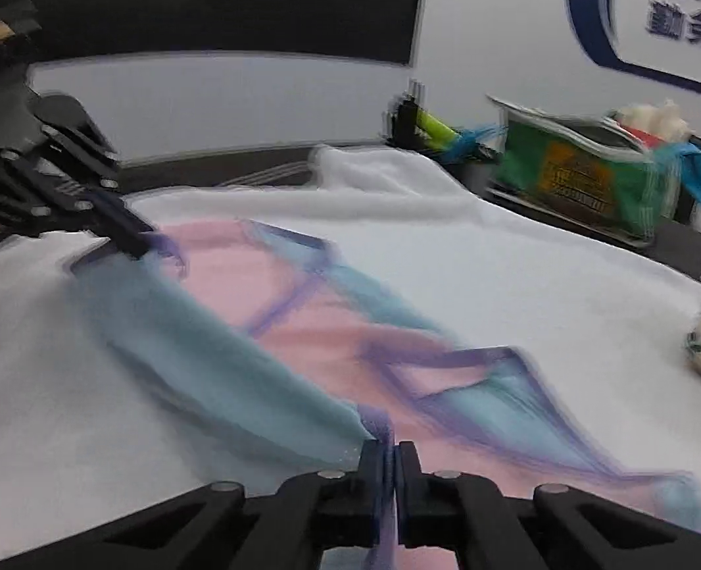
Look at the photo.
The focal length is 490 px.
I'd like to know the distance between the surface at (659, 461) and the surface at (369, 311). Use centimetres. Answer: Just about 21.6 cm.
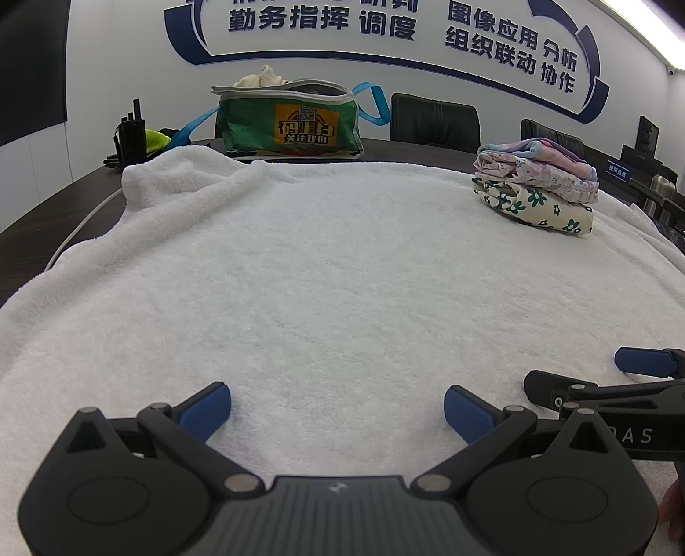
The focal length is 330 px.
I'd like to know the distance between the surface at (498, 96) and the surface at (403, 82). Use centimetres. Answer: Just about 85.2 cm.
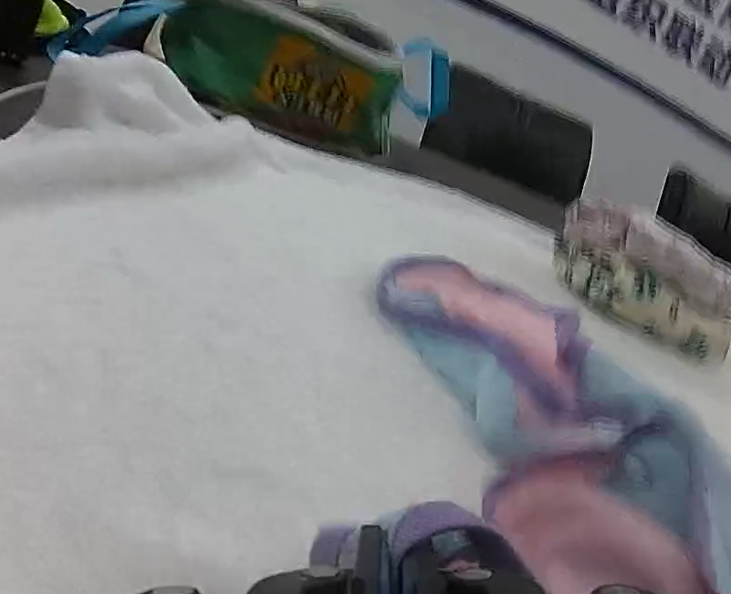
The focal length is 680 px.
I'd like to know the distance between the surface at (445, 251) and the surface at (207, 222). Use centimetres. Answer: Just about 22.4 cm.
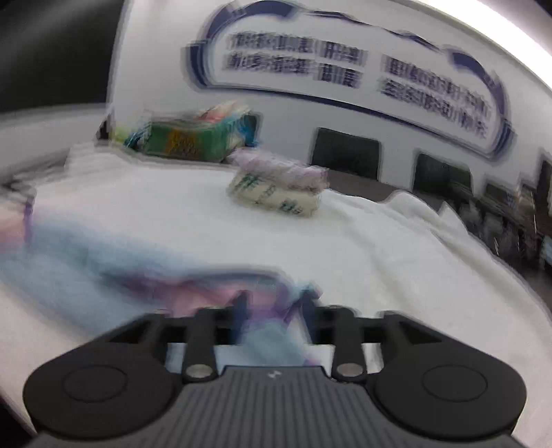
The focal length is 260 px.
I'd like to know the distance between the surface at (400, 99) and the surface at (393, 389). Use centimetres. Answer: Just about 287.5 cm.
